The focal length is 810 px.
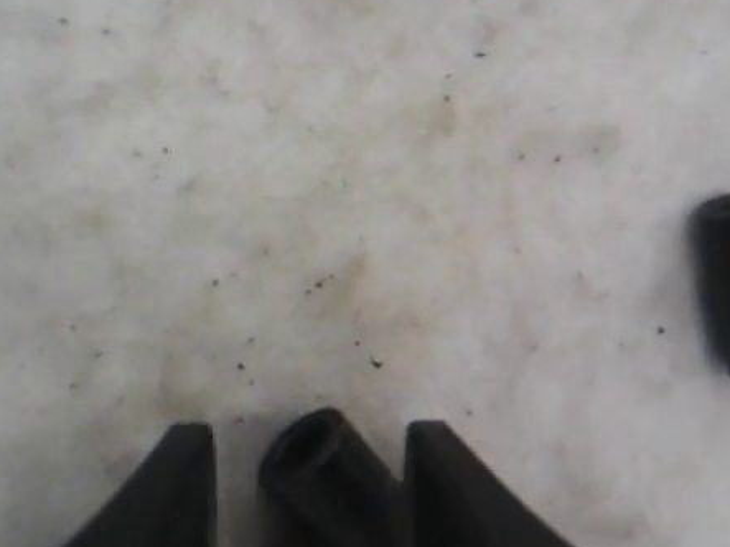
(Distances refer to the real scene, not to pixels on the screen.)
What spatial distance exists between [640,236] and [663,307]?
0.048 feet

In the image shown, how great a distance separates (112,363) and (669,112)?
0.355 feet

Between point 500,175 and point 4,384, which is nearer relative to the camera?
point 4,384

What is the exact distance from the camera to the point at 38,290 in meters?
0.123

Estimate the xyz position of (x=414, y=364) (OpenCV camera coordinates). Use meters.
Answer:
(0.009, 0.016, 0.144)

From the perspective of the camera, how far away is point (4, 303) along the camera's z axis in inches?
4.80

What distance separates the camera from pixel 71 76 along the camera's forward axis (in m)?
0.120

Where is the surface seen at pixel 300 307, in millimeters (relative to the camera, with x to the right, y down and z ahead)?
(-11, 6, 136)

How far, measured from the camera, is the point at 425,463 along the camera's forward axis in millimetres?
105

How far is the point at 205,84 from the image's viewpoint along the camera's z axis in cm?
12.6

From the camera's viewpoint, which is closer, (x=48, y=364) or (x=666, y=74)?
(x=48, y=364)

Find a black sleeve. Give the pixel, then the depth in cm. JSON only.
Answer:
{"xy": [330, 496], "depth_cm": 12.7}

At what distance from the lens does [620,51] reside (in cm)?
14.7

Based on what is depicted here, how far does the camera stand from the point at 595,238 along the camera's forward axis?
0.496 feet

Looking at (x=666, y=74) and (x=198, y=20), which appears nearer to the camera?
(x=198, y=20)

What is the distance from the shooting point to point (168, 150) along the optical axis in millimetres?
126

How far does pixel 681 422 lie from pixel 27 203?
4.98 inches
